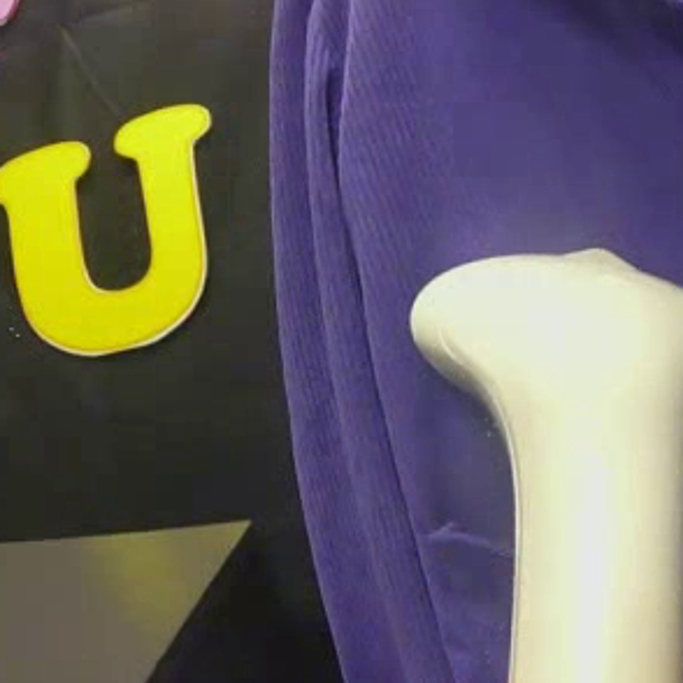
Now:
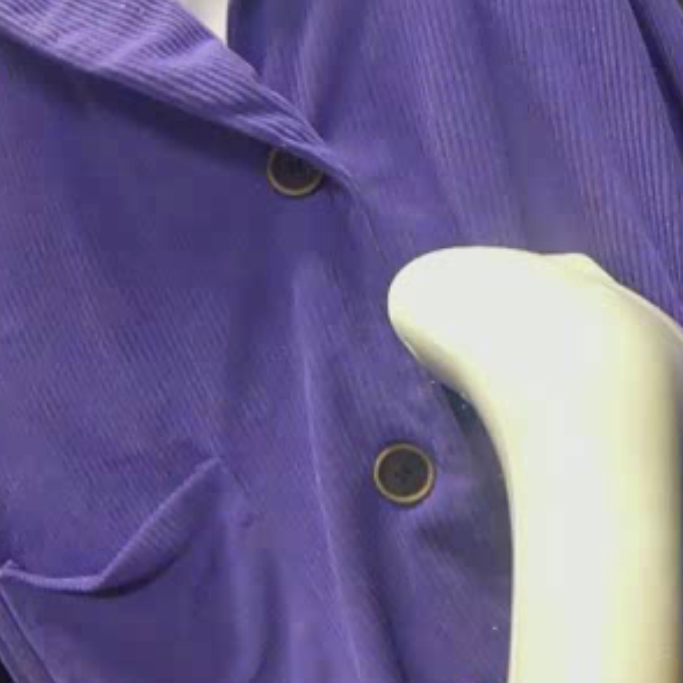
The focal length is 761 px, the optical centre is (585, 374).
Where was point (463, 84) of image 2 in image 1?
out of view
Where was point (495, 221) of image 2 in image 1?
out of view
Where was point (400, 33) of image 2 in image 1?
out of view
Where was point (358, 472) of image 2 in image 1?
out of view
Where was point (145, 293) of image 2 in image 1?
out of view
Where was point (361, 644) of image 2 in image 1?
out of view
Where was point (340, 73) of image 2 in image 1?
out of view
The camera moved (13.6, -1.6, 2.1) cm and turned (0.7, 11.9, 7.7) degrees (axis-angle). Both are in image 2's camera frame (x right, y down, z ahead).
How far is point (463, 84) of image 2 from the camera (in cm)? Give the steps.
In image 1: out of view, so can't triangulate
Depth: about 24.7 cm
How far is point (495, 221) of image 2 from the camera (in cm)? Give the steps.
In image 1: out of view, so can't triangulate
Depth: about 25.2 cm
